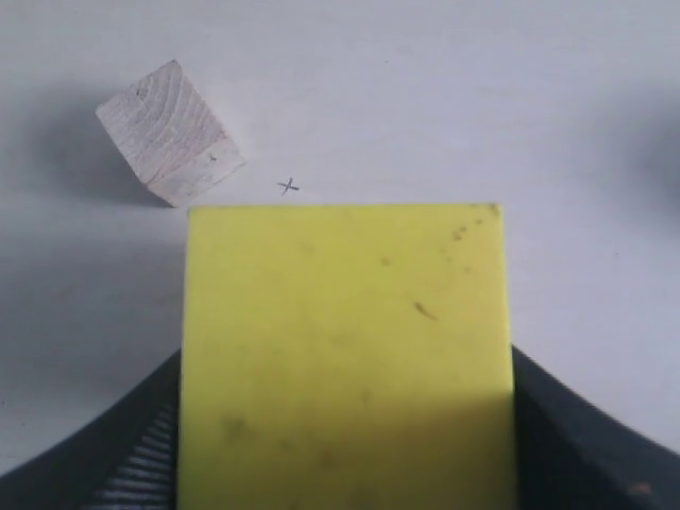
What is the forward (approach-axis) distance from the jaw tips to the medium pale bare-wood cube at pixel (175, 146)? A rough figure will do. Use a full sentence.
Looking down the gripper's axis, the fingertips are behind the medium pale bare-wood cube at pixel (175, 146) by 11 centimeters.
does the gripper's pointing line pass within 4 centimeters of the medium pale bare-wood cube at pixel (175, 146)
no
